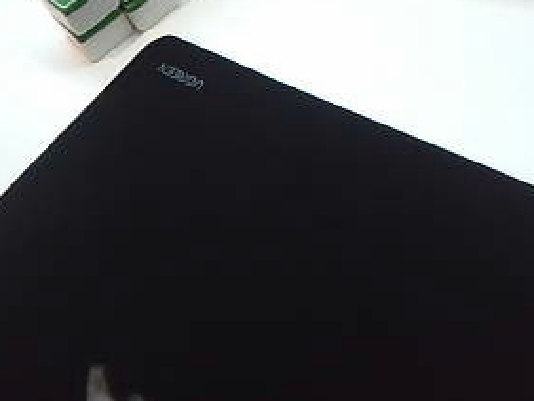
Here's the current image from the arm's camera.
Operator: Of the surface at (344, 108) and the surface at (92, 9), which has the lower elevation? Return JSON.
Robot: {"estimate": "surface at (344, 108)"}
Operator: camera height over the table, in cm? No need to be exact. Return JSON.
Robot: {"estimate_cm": 31}
